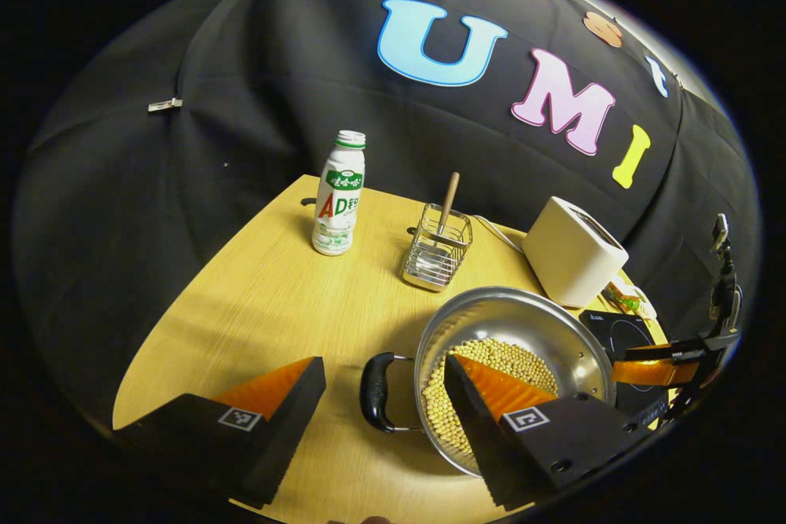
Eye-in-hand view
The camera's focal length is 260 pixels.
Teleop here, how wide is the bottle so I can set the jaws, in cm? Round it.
5 cm
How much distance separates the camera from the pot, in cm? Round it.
29 cm
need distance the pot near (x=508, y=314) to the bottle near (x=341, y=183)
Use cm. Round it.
28 cm
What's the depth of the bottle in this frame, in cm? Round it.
30 cm
